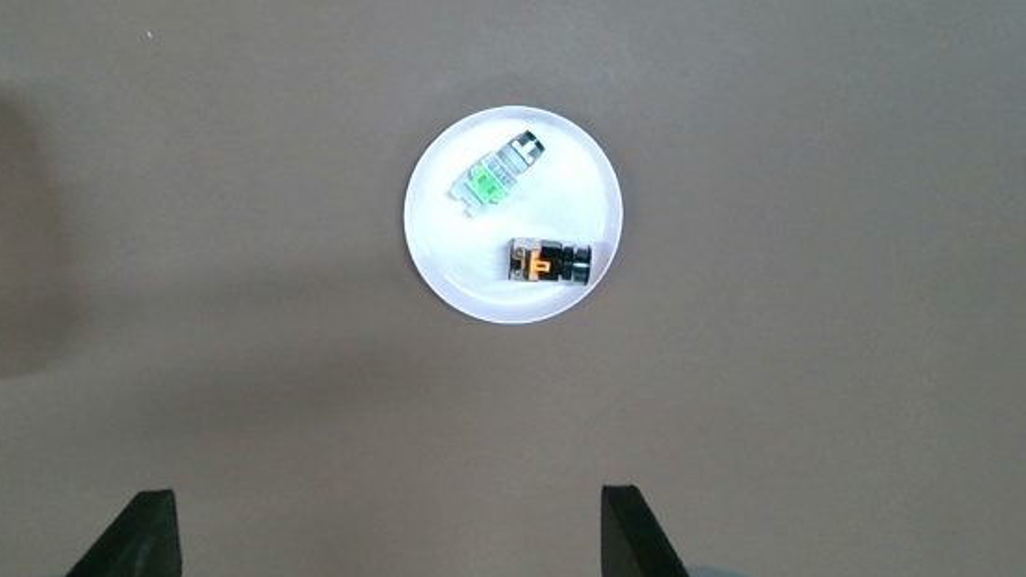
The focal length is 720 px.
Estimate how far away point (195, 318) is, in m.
0.64
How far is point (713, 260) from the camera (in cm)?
62.4
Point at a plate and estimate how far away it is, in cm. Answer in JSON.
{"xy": [566, 199], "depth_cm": 61.7}
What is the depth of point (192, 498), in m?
0.66
